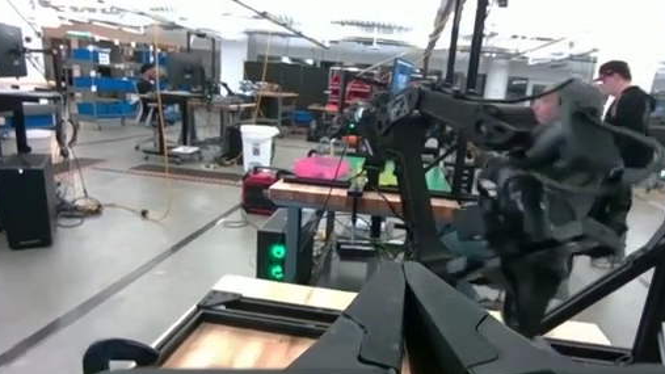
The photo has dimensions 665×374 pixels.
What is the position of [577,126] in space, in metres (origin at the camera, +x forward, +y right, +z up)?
(0.412, 0.247, 0.061)

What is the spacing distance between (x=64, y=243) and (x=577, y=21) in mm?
5301

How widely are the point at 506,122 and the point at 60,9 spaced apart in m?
6.195

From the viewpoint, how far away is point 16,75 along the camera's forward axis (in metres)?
3.882

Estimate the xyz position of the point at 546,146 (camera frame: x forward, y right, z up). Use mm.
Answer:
(427, 222, 42)

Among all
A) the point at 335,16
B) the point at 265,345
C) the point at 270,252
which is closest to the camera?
the point at 265,345

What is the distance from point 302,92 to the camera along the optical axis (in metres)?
5.433

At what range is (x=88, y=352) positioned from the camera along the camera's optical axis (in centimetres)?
59.0

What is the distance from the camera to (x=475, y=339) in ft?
0.207

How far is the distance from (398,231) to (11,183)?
2683 millimetres

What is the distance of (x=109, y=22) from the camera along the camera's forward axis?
553.5 centimetres

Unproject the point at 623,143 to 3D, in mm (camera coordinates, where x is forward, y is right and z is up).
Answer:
(426, 308, 46)

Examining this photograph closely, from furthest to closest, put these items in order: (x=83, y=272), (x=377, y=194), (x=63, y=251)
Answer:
(x=63, y=251) → (x=83, y=272) → (x=377, y=194)

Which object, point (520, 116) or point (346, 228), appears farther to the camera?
point (346, 228)

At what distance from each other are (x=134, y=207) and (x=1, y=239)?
1.092 metres

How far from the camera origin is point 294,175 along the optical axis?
1952 mm

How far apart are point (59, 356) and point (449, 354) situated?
96.62 inches

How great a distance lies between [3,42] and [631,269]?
4.689 metres

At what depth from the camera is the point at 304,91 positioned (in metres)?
5.421

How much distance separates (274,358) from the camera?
0.648 metres

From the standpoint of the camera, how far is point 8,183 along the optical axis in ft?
10.079

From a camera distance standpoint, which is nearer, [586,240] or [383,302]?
[383,302]

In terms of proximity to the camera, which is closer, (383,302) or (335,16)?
(383,302)
